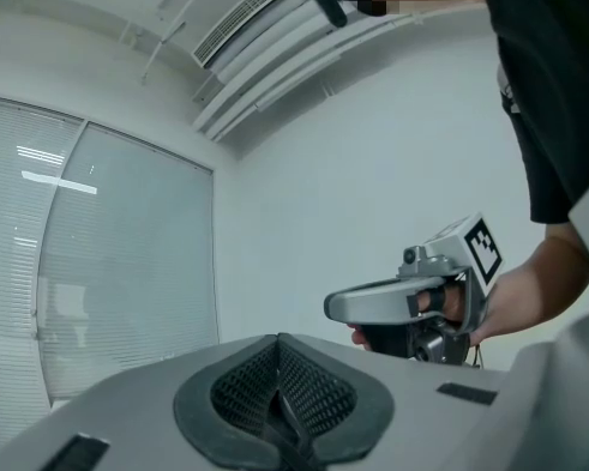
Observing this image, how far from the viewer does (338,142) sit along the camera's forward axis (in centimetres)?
120.8

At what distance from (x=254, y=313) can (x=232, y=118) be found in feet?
5.403

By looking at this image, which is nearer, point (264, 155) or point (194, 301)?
point (194, 301)

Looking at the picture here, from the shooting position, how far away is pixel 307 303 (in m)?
1.033

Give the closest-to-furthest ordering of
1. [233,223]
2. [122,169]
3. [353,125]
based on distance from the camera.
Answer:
[122,169]
[353,125]
[233,223]

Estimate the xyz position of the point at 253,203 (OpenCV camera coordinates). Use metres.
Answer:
(-0.340, -0.277, 1.493)

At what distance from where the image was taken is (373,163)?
1.047 m

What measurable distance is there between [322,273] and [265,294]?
0.440m

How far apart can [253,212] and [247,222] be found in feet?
0.313

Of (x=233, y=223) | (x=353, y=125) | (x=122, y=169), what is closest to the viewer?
(x=122, y=169)

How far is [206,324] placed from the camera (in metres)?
1.040

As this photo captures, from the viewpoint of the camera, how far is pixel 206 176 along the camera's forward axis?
4.654 ft

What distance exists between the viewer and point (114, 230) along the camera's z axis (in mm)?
726

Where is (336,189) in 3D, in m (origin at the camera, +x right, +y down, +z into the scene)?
(0.266, -0.290, 1.132)

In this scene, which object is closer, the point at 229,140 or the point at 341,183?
the point at 341,183

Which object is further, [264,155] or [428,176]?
[264,155]

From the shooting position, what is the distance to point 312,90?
58.53 inches

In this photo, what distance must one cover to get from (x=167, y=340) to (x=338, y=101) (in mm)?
2074

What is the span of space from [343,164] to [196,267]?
1202 mm

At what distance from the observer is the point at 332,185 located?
1154 mm

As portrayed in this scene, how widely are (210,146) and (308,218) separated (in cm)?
119.3

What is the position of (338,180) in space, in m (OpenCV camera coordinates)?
(0.285, -0.355, 1.140)

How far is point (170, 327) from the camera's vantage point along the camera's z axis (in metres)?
0.837
